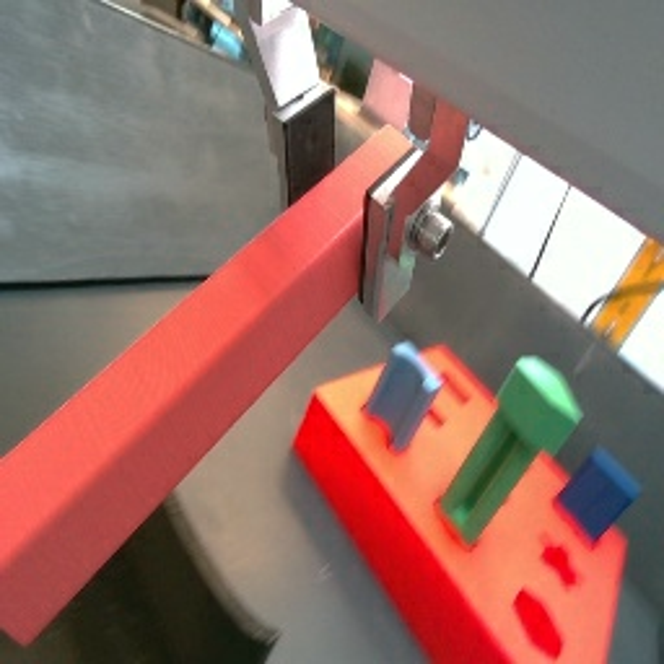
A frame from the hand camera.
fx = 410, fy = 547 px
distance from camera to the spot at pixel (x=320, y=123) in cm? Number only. 13.3
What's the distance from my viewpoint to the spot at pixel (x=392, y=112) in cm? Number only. 204.0
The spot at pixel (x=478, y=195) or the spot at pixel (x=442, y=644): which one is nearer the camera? spot at pixel (x=442, y=644)
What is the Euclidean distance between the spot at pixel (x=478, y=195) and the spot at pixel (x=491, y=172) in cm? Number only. 2.8
